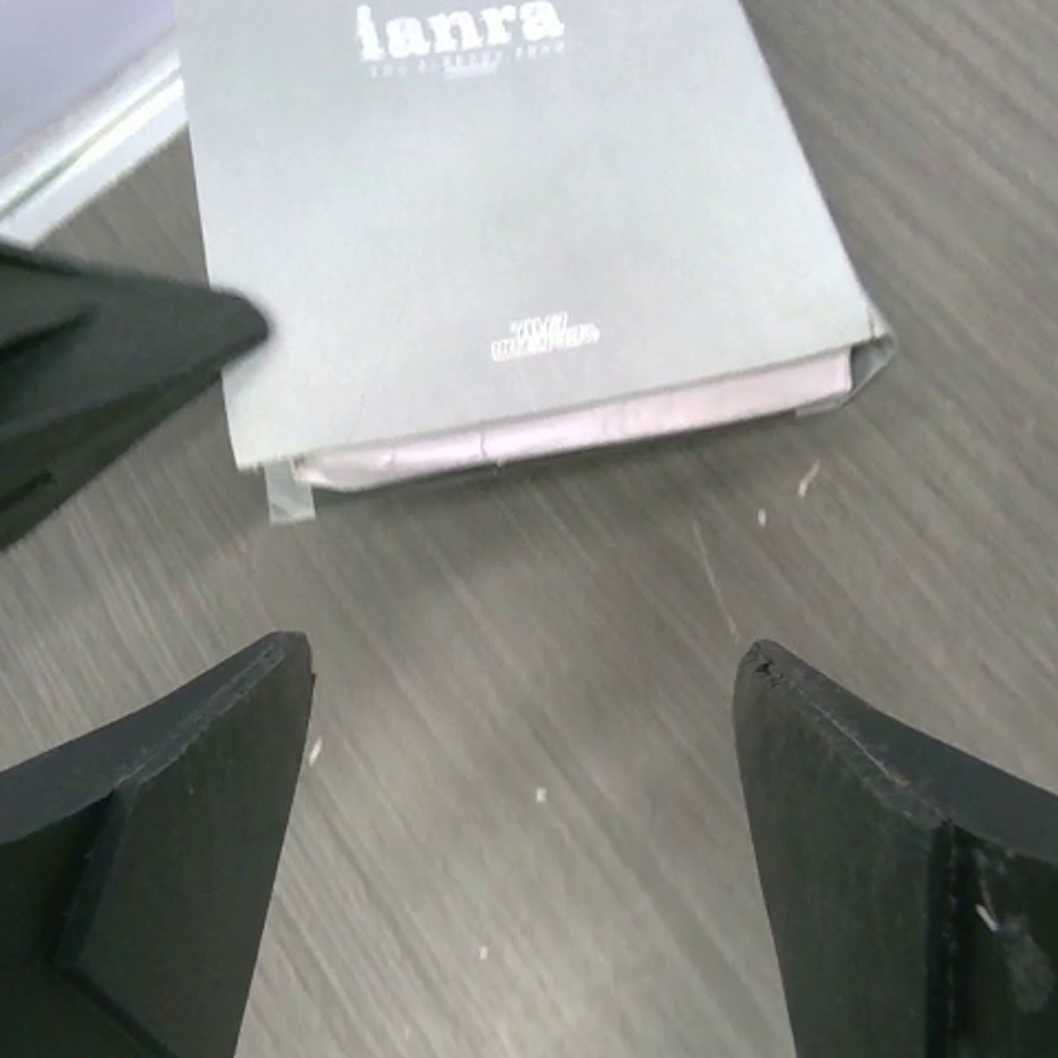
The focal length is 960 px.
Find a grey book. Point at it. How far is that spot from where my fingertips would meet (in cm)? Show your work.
Where the fingertips would meet: at (515, 657), depth: about 14.9 cm
Grey book: at (516, 219), depth: about 23.8 cm
Forward = object depth - fingertip depth = 23.8 - 14.9 = 8.9 cm
Right of the fingertips: about -0.2 cm
Down from the fingertips: about -9.8 cm
Total distance = sqrt(forward^2 + right^2 + down^2) = sqrt(8.9^2 + (-0.2)^2 + (-9.8)^2) = 13.2 cm
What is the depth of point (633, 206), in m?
0.240
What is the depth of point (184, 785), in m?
0.097
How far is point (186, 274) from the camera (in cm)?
33.3
